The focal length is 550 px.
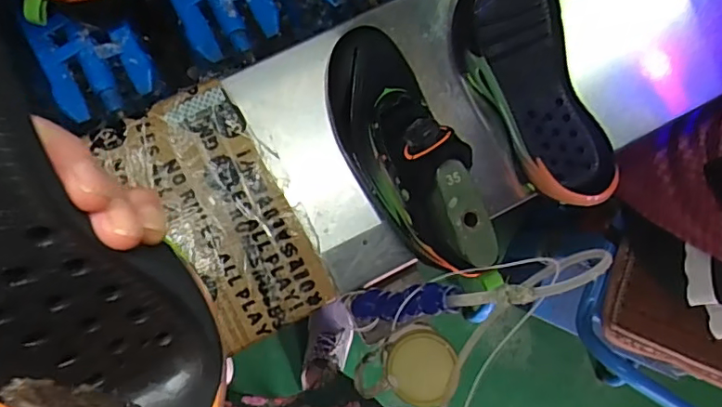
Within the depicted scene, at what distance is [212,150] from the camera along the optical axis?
0.520 m

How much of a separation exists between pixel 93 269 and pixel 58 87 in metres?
0.432

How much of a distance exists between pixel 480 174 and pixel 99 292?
1.386 feet

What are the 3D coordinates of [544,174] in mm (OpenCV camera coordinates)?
(170, -27, 507)

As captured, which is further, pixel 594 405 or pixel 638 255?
pixel 594 405

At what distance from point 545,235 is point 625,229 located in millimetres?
328

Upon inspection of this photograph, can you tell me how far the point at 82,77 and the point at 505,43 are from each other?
42.1 cm

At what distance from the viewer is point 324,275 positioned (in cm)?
52.0

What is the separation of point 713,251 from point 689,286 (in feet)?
0.182

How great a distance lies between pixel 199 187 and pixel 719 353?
807 mm

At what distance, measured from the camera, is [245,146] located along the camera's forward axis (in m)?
0.522

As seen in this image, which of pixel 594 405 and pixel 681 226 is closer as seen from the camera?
pixel 681 226

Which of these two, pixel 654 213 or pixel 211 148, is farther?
pixel 654 213

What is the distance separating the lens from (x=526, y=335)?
1304 mm

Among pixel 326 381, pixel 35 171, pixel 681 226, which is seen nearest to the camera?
pixel 35 171

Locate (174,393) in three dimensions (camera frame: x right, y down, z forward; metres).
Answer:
(-0.073, 0.075, 0.216)

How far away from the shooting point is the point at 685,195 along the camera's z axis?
2.179 feet

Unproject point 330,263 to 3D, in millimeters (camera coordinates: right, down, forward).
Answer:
(-29, 57, 521)

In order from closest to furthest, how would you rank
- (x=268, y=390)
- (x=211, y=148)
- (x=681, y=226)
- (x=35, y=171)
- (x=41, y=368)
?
(x=35, y=171) → (x=41, y=368) → (x=211, y=148) → (x=681, y=226) → (x=268, y=390)

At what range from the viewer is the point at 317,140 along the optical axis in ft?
2.375

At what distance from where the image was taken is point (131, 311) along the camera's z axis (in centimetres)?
20.2

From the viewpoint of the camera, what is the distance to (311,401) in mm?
760

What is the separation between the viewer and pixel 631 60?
3.472 ft
